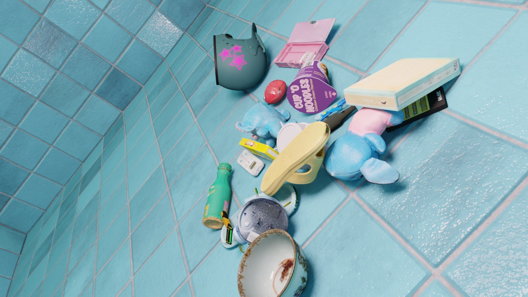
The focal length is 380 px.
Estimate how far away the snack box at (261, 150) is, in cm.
109.0
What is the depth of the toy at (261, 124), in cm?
110.9
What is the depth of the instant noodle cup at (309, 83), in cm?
106.3
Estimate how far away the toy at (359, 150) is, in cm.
79.4
